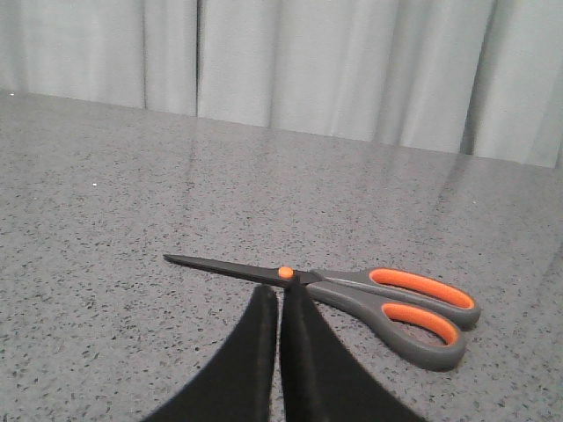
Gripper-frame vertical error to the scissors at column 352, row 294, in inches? down by 3
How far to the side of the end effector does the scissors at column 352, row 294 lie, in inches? right by 2
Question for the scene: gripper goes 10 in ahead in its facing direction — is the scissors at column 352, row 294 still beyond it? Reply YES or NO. NO
